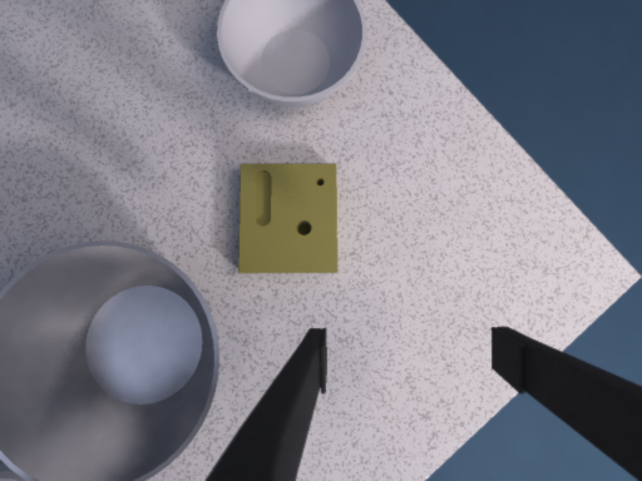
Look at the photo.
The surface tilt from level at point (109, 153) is 0°.
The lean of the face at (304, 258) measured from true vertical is 90°.
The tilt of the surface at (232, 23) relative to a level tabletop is 70°.
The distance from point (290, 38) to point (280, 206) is 14.3 cm.
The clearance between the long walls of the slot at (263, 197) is 1.1 cm.
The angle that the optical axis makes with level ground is 84°.
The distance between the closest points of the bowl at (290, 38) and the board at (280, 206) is 4.1 cm.
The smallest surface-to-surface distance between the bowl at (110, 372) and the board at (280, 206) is 3.1 cm.
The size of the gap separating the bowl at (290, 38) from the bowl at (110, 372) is 12.6 cm.
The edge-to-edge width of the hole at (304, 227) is 1.1 cm.
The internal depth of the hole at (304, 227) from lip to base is 1.5 cm.
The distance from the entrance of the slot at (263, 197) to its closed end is 0.4 cm.
